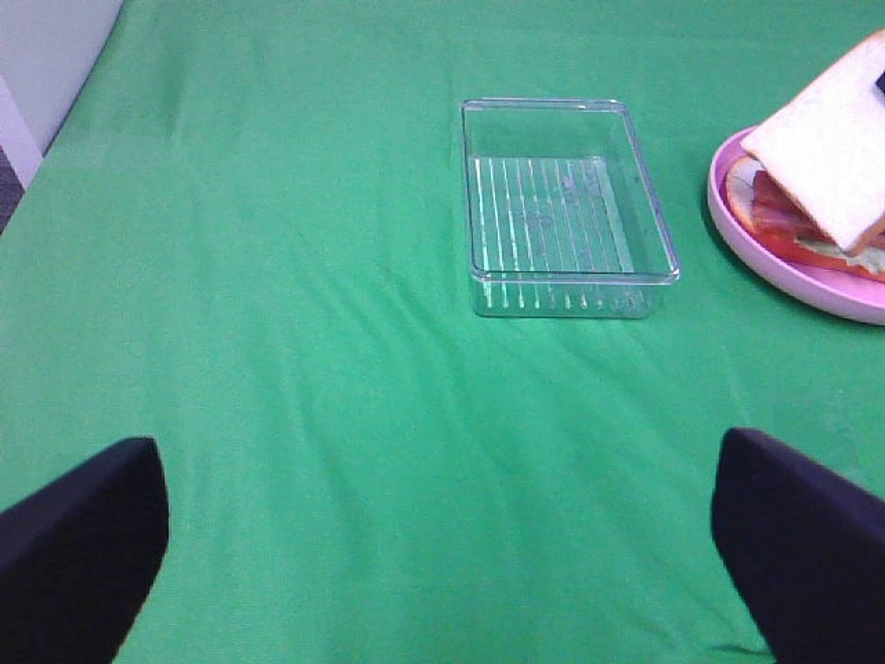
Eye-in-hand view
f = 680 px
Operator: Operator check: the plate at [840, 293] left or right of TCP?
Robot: right
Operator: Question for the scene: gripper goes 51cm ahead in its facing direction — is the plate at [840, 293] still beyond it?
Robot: no
